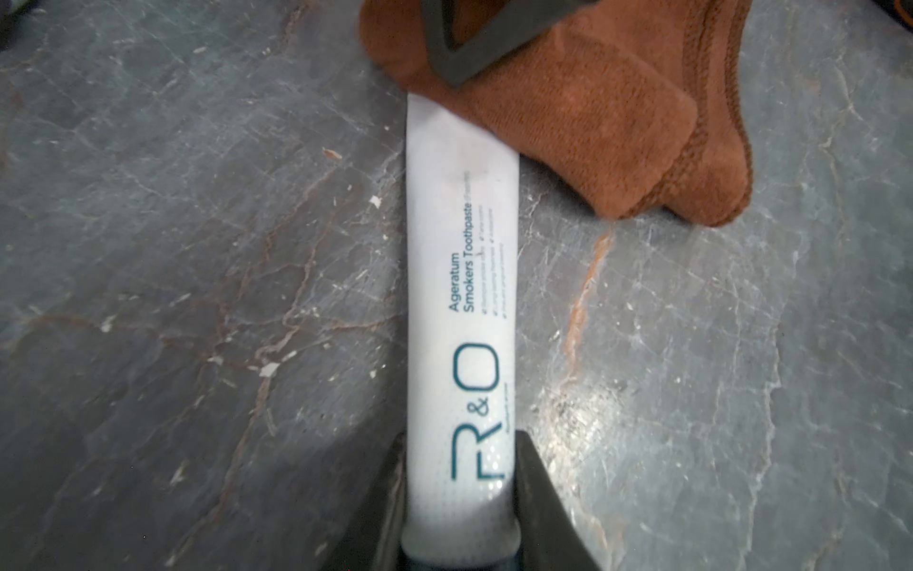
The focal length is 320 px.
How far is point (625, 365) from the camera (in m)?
0.119
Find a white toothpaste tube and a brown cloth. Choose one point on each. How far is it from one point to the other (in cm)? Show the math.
White toothpaste tube: at (461, 530), depth: about 7.1 cm
Brown cloth: at (613, 100), depth: about 10.5 cm
Difference in the image plane: about 11.8 cm
Depth difference = 10.5 - 7.1 = 3.4 cm
Total distance = sqrt(difference in the image plane^2 + depth difference^2) = sqrt(11.8^2 + 3.4^2) = 12.3 cm
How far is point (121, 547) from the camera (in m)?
0.081
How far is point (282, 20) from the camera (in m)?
0.137
